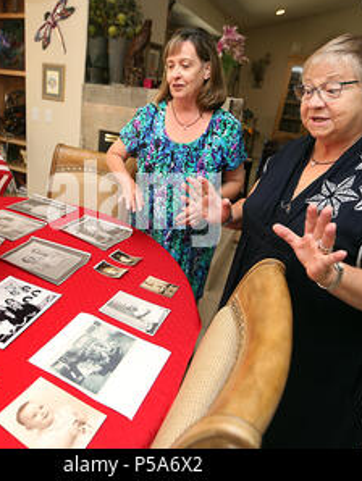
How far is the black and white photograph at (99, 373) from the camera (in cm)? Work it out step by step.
Edge pixels: (55, 335), (150, 390)
Physical size: about 25.5 cm
Apparent size = sqrt((150 - 55)^2 + (390 - 335)^2) = 110 px
Focal length: about 320 px
Distance from the camera = focal length * physical size / apparent size = 320 * 25.5 / 110 = 74.2 cm
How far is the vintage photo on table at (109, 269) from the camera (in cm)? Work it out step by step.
Edge pixels: (95, 265), (124, 275)
Physical size: about 10.7 cm
Apparent size = sqrt((124 - 95)^2 + (275 - 265)^2) = 31 px
Distance from the camera = focal length * physical size / apparent size = 320 * 10.7 / 31 = 110.5 cm
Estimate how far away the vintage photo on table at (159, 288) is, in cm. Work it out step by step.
Edge pixels: (143, 280), (175, 293)
Physical size: about 11.4 cm
Apparent size = sqrt((175 - 143)^2 + (293 - 280)^2) = 35 px
Distance from the camera = focal length * physical size / apparent size = 320 * 11.4 / 35 = 104.2 cm
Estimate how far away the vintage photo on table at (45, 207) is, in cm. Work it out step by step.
Edge pixels: (7, 207), (75, 209)
Physical size: about 33.9 cm
Apparent size = sqrt((75 - 7)^2 + (209 - 207)^2) = 68 px
Distance from the camera = focal length * physical size / apparent size = 320 * 33.9 / 68 = 159.5 cm
